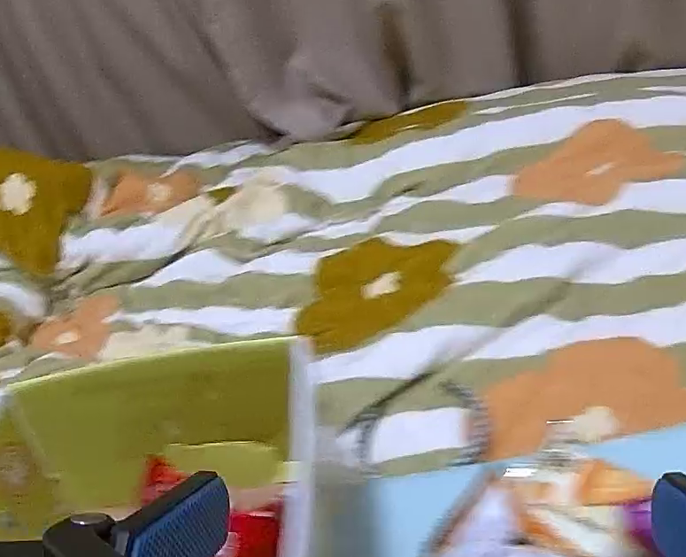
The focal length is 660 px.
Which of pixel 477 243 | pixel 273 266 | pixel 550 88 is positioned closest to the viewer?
pixel 477 243

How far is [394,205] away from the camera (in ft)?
3.557

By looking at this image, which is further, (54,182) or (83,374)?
(54,182)

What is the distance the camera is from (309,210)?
1142 mm

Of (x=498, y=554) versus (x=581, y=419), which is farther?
(x=581, y=419)

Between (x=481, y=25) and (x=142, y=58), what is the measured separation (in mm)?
759

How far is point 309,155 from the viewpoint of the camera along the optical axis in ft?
4.100

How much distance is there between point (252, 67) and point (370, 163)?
0.348 m

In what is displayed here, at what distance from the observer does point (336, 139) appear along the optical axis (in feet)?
4.330

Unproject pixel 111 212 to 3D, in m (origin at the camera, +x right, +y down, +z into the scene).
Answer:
(-0.453, -0.133, 1.229)

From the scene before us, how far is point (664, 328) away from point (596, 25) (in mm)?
864

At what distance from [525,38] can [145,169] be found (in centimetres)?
88.2

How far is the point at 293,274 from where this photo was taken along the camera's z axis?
1014mm

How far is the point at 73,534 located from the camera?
0.282 feet

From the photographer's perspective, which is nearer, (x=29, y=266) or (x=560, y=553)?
(x=560, y=553)

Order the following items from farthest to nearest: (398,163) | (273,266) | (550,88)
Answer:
1. (550,88)
2. (398,163)
3. (273,266)

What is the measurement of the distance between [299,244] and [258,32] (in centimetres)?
50.7

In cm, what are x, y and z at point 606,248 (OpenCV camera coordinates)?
(35.7, -4.5, 84.6)

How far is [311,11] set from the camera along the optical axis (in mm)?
1285

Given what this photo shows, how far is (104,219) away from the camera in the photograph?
120.8 centimetres

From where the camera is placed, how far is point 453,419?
2.334 feet

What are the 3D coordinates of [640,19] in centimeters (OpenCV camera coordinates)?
(62.5, -58.0, 125.0)

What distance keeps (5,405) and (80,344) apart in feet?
2.017
